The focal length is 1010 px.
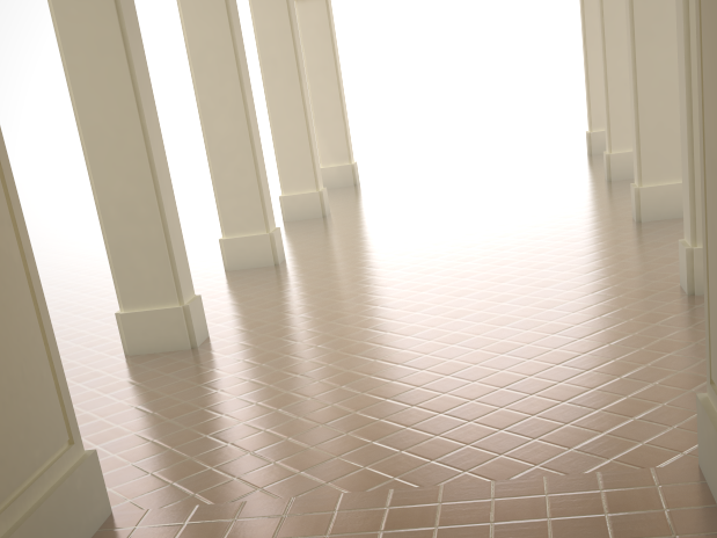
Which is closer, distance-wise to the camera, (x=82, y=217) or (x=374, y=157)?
(x=82, y=217)

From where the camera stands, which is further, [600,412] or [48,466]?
[600,412]

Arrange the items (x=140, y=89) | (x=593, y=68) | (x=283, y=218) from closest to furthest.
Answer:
(x=140, y=89) → (x=283, y=218) → (x=593, y=68)

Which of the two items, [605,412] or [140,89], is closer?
[605,412]

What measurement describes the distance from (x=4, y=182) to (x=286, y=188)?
1171 cm

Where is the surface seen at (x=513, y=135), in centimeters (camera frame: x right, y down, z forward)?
(398, -336, 2667)

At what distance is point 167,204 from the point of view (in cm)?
974

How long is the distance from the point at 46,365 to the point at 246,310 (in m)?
5.47

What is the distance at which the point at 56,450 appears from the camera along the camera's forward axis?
18.6 ft

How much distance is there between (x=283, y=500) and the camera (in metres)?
5.93

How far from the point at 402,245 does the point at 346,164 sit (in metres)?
7.55

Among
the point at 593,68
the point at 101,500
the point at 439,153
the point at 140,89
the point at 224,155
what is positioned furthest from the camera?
the point at 439,153

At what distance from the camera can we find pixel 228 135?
13290mm

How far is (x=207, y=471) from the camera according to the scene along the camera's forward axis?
6.57m

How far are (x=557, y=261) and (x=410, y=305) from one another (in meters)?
2.00

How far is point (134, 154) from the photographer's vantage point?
31.2 feet

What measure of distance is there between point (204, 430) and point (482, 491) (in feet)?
8.34

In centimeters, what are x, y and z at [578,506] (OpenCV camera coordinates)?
(118, 125, 527)

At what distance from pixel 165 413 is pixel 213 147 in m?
6.03

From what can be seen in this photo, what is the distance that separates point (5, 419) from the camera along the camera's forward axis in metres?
5.18

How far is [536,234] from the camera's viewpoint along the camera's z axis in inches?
511

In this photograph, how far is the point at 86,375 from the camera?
9447 mm

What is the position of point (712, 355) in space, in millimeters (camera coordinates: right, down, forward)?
(1827, 440, 5178)
